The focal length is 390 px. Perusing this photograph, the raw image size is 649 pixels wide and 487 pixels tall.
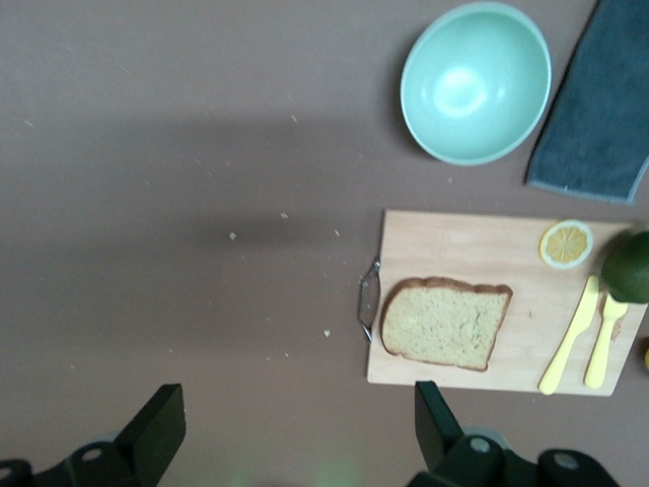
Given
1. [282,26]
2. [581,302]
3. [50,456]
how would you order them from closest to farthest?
[282,26] → [581,302] → [50,456]

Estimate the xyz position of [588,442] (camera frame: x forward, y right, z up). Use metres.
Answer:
(0.562, 0.379, -0.286)

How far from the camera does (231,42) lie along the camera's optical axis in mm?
388

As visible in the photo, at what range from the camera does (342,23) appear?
14.94 inches

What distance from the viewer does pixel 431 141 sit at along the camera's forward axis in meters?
0.387

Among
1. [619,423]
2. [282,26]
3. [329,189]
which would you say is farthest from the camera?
[619,423]

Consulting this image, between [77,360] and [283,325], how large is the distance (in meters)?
0.293

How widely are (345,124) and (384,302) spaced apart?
8.36 inches

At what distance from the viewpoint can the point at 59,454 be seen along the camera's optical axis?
595 millimetres

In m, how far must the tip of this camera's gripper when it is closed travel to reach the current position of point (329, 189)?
0.302

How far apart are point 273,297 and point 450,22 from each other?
34.8 centimetres

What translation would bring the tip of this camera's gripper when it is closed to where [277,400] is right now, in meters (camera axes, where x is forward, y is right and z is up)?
(0.385, -0.059, -0.158)

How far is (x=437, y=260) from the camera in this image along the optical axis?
458mm

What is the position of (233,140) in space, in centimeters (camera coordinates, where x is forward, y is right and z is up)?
(42.2, -10.0, 11.3)

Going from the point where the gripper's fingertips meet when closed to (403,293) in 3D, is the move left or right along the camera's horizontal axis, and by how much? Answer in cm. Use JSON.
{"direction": "right", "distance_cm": 9.9}

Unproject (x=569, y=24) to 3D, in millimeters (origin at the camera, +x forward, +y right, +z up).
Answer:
(375, 234, 213)

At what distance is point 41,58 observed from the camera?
15.66 inches

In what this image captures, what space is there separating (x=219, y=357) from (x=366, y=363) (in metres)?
0.197

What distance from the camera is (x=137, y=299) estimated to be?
0.495m

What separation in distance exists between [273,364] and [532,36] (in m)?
0.465

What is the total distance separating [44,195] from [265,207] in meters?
0.257

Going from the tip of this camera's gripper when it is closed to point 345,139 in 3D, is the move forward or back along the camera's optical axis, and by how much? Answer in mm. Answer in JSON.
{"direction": "forward", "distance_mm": 255}

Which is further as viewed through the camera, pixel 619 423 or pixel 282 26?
pixel 619 423

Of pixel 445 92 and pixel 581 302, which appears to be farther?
pixel 581 302

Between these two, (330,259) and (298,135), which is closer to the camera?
(298,135)

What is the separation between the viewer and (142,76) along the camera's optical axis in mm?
401

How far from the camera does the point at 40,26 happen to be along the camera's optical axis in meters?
0.387
